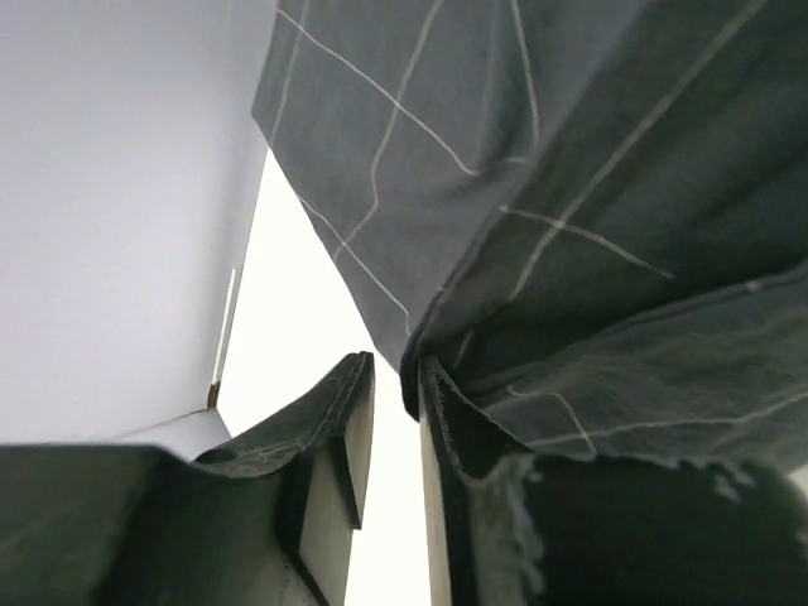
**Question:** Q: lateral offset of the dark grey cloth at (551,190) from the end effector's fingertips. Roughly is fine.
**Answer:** 5cm right.

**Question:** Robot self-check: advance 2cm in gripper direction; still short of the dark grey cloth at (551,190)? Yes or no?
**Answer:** Yes.

